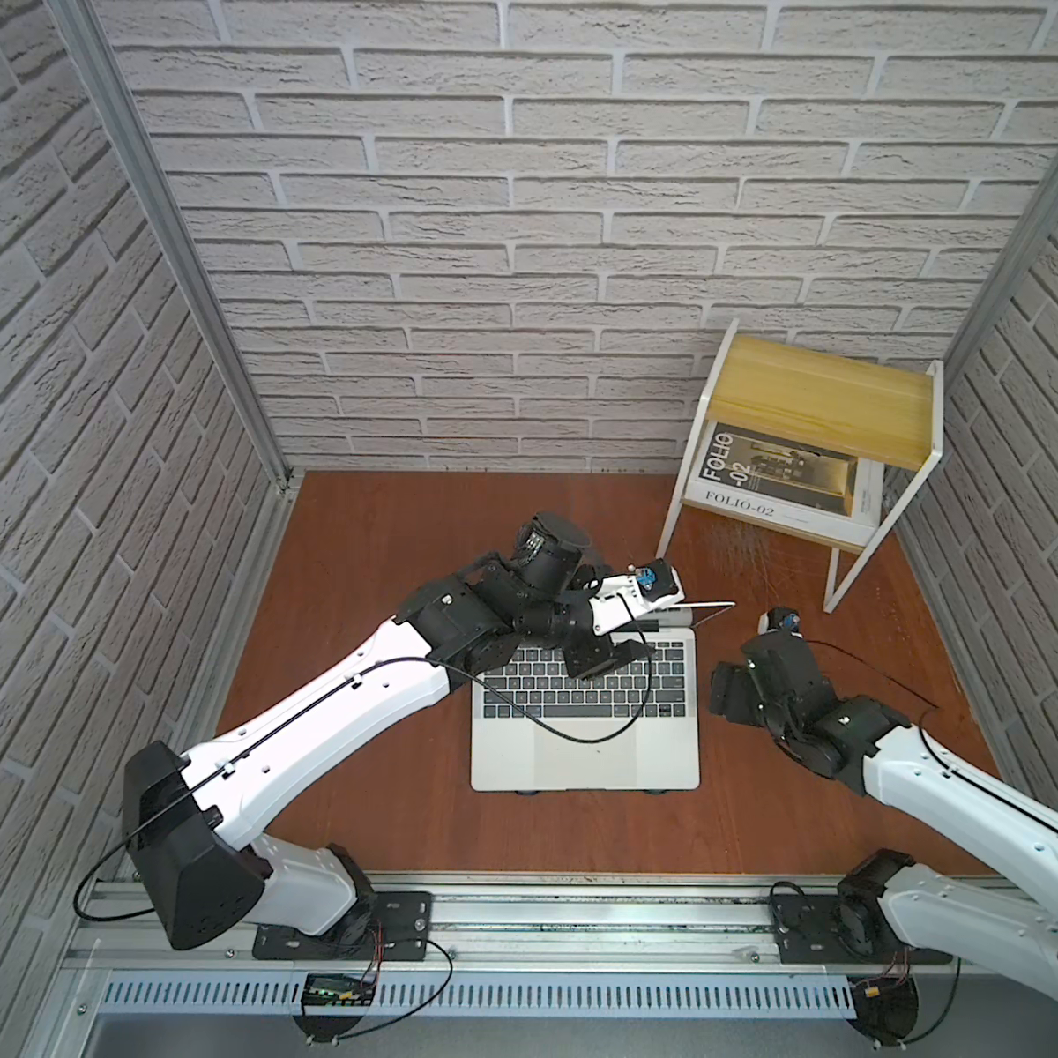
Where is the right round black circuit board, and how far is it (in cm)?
(884, 1005), 71.5 cm
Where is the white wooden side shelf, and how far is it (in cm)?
(864, 407), 86.7 cm
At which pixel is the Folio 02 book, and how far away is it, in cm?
(745, 469), 96.2 cm
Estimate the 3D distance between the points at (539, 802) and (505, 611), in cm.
42.6
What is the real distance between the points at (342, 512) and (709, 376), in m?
0.690
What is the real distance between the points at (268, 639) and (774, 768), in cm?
78.6
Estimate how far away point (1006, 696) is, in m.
0.949
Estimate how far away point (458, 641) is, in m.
0.490
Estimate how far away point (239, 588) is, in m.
1.118
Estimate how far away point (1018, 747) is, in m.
0.929
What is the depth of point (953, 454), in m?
1.077
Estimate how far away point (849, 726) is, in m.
0.602
